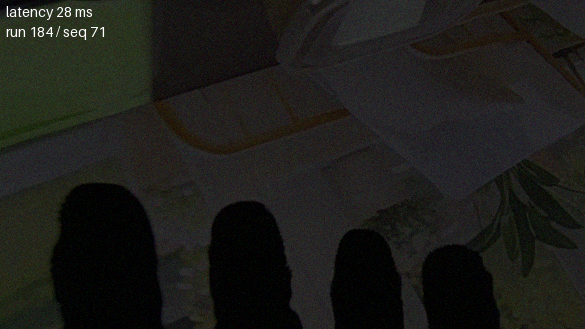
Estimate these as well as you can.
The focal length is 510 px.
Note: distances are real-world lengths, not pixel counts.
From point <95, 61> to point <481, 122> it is 0.470 m.
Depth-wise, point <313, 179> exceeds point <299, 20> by 0.206 m.
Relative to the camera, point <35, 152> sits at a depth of 0.460 m.
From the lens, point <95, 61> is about 0.230 m away.
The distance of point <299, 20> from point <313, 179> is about 0.228 m.
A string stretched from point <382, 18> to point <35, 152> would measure 0.309 m.
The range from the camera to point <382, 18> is 0.344 m.
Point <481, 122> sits 0.588 m from the camera.
